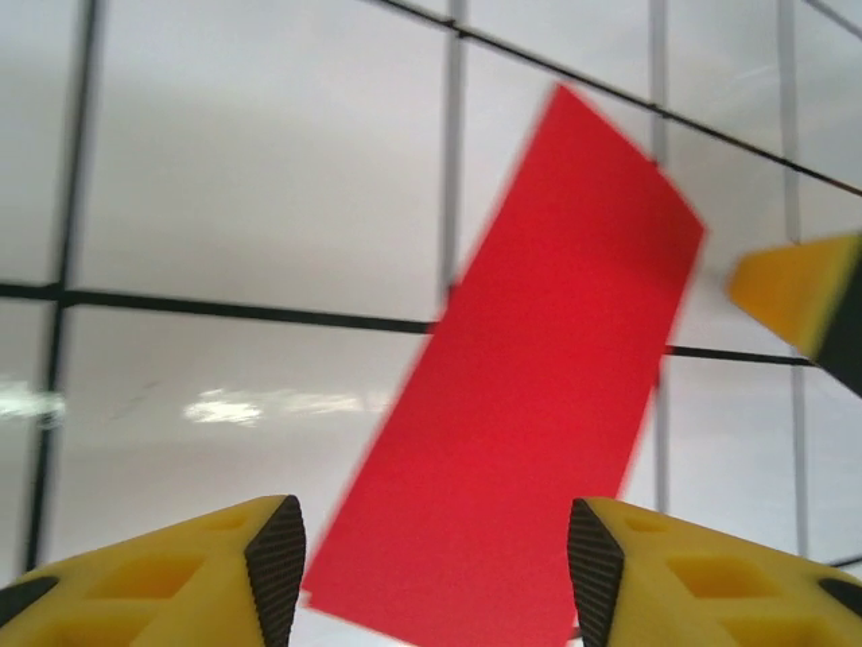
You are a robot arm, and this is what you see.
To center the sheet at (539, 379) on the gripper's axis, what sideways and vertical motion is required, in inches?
1.4 inches to the right, 1.0 inches down
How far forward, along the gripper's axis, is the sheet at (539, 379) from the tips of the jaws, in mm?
roughly 86 millimeters
